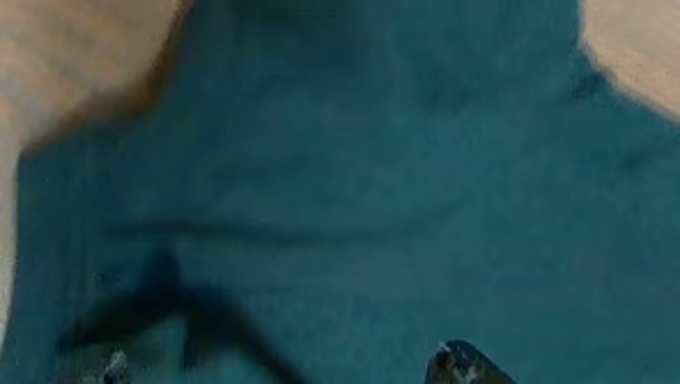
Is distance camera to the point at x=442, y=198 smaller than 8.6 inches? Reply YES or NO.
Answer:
NO
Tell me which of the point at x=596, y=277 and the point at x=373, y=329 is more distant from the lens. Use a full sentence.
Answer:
Looking at the point at x=596, y=277 and the point at x=373, y=329, the one further back is the point at x=596, y=277.
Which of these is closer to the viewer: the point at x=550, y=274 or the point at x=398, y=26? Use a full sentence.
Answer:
Out of the point at x=550, y=274 and the point at x=398, y=26, closest to the camera is the point at x=398, y=26.
